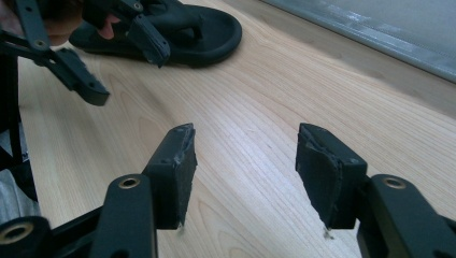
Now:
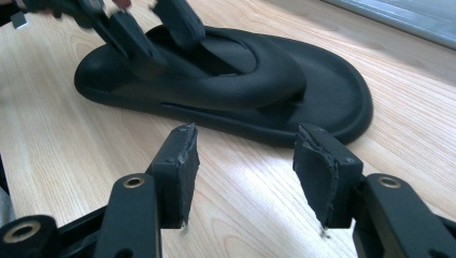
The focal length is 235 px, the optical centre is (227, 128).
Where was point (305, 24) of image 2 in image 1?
[311, 51]
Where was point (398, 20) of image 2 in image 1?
[397, 51]
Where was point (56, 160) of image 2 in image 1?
[79, 170]
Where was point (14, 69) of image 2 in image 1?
[44, 83]
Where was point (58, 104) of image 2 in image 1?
[82, 118]
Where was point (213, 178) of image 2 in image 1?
[221, 194]
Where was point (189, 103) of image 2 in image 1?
moved
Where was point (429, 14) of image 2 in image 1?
[427, 46]
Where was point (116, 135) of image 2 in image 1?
[134, 150]
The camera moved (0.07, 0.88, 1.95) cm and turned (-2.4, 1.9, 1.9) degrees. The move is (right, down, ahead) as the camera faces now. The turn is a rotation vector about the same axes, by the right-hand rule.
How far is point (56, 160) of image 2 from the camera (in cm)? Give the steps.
Match in image 1: (79, 170)
Lens distortion: small
Corrected for the turn = (79, 170) rotated by (2.4, -1.9, -1.9) degrees = (70, 166)
Parallax in x = 70 − 56 = 14 px
Pixels from centre = 70 − 227 = -157 px
Depth = (focal length × move right − pixels from centre × move ahead) ÷ parallax = (235 × 0.07 − (-157) × 1.95) ÷ 14 = (16.45 − (-306.15)) ÷ 14 = 322.6 ÷ 14 = 23.0 cm
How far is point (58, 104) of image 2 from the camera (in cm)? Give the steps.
Match in image 1: (82, 118)
Lens distortion: small
Corrected for the turn = (82, 118) rotated by (2.4, -1.9, -1.9) degrees = (70, 113)
Parallax in x = 70 − 58 = 12 px
Pixels from centre = 70 − 227 = -157 px
Depth = (focal length × move right − pixels from centre × move ahead) ÷ parallax = (235 × 0.07 − (-157) × 1.95) ÷ 12 = (16.45 − (-306.15)) ÷ 12 = 322.6 ÷ 12 = 26.9 cm
